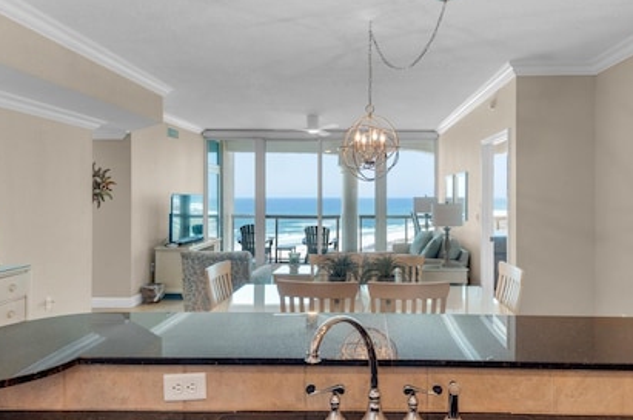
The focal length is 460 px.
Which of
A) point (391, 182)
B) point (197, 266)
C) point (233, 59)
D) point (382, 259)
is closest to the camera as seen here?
point (382, 259)

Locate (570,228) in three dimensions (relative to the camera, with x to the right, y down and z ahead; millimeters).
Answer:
(2190, 158, 3791)

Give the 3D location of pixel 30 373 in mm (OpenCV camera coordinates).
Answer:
(-654, 375, 1110)

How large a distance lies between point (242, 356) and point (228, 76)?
12.7 feet

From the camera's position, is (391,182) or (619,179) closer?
(619,179)

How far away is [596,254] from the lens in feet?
12.2

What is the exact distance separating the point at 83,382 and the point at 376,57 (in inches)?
133

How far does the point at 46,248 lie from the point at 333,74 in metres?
3.13

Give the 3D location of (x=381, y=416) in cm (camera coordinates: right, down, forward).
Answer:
(15, 47, 105)

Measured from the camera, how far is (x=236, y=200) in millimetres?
8742

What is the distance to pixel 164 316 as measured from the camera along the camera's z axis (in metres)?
1.60

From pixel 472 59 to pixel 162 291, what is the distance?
16.3 ft

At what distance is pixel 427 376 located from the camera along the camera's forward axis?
1.11 meters

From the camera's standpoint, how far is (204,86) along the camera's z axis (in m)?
5.05

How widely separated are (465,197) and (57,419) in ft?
18.3

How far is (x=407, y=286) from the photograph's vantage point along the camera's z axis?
235 cm

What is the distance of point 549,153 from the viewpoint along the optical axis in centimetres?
382

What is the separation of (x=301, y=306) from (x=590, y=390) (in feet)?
5.56

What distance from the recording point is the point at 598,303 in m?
3.69

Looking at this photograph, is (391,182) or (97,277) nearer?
(97,277)

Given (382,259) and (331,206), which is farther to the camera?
(331,206)

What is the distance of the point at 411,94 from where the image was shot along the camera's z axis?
17.1 feet

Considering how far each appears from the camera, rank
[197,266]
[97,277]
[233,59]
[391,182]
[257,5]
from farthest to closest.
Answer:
[391,182]
[97,277]
[197,266]
[233,59]
[257,5]
